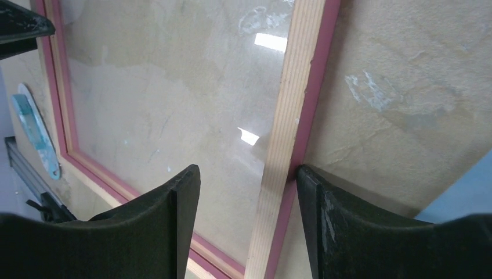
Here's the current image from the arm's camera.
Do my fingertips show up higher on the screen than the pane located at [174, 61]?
no
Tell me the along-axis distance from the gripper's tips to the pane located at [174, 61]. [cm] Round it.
9
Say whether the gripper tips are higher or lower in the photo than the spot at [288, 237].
higher
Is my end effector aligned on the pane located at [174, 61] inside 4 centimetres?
no
